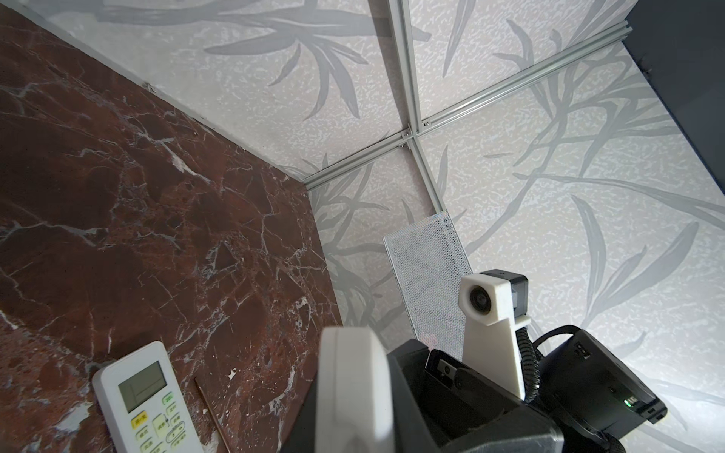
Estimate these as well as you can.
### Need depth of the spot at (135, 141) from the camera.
roughly 32.6 cm

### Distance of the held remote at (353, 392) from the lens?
roughly 5.4 cm

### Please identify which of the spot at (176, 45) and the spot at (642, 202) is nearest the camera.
the spot at (176, 45)

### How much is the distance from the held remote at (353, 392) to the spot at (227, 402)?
roughly 36.2 cm

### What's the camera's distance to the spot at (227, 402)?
roughly 32.1 cm

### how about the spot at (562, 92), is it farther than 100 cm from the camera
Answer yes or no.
no

